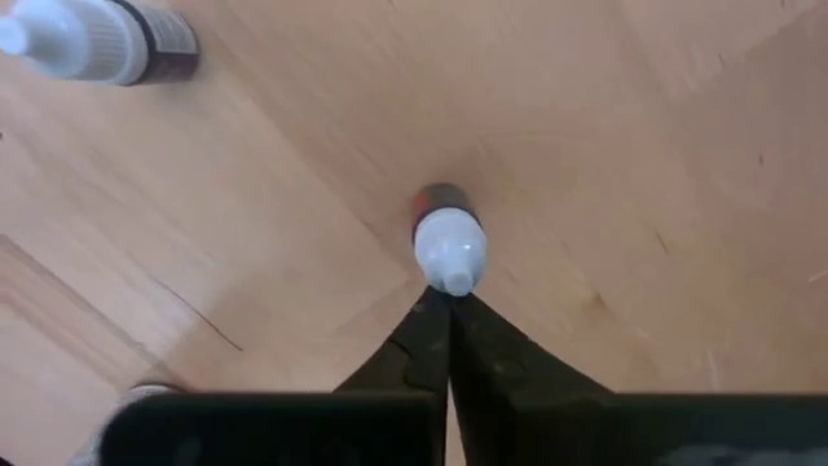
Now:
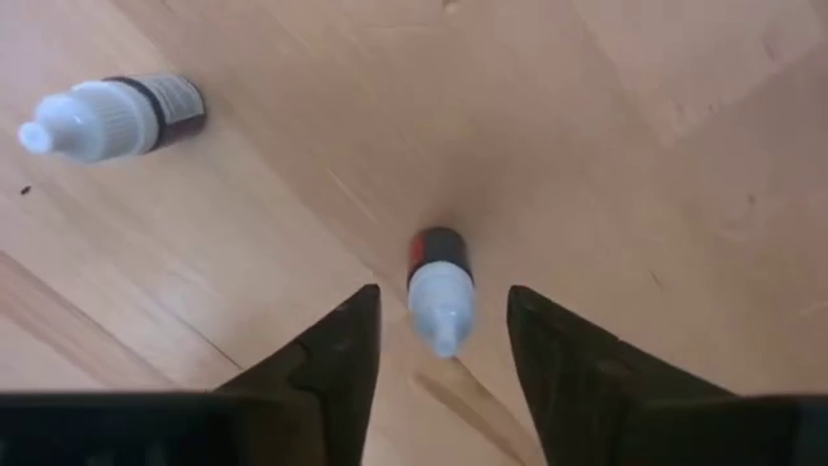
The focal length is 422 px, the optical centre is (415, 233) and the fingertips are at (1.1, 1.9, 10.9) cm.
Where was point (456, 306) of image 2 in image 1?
[467, 243]
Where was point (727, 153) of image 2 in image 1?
[737, 109]
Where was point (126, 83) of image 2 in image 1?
[118, 3]
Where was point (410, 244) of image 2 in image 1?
[414, 199]
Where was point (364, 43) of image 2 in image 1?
out of view
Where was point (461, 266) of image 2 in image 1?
[468, 211]
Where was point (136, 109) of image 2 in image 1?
[126, 28]
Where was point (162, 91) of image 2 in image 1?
[154, 18]
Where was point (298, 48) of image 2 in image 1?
out of view
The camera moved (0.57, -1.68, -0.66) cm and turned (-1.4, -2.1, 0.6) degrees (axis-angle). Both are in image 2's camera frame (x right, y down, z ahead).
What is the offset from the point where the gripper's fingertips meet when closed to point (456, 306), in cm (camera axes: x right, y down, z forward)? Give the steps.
Same point in image 1: (467, 243)
Lens distortion: small
Without the rotation = (467, 243) rotated by (1.4, 2.1, -0.6) degrees = (483, 232)
Disparity in y = 232 - 306 = -74 px
Pixels from centre = 232 - 233 = -1 px
Depth = (focal length * move down - pixels from centre * move ahead) / disparity = (422 * (-1.68) - (-1) * (-0.66)) / (-74) = (-708.96 - 0.66) / (-74) = -709.62 / (-74) = 9.6 cm
Right of the camera = (x - centre x) * depth / focal length = (456 - 415) * 9.6 / 422 = 0.9 cm
Down from the camera = (y - centre y) * depth / focal length = (306 - 233) * 9.6 / 422 = 1.7 cm
Offset = (right, down, depth) - fingertips = (0.9, 1.7, 9.6) - (1.1, 1.9, 10.9) = (-0.2, -0.2, -1.3) cm
Between the fingers? yes
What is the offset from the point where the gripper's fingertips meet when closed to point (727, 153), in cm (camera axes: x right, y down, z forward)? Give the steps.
Same point in image 1: (737, 109)
Lens distortion: small
Without the rotation = (737, 109) rotated by (1.4, 2.1, -0.6) degrees = (763, 90)
Disparity in y = 90 - 153 = -63 px
Pixels from centre = 90 - 233 = -143 px
Depth = (focal length * move down - pixels from centre * move ahead) / disparity = (422 * (-1.68) - (-143) * (-0.66)) / (-63) = (-708.96 - 94.38) / (-63) = -803.34 / (-63) = 12.8 cm
Right of the camera = (x - centre x) * depth / focal length = (727 - 415) * 12.8 / 422 = 9.5 cm
Down from the camera = (y - centre y) * depth / focal length = (153 - 233) * 12.8 / 422 = -2.4 cm
Offset = (right, down, depth) - fingertips = (9.5, -2.4, 12.8) - (1.1, 1.9, 10.9) = (8.4, -4.3, 1.9) cm
Between the fingers? no
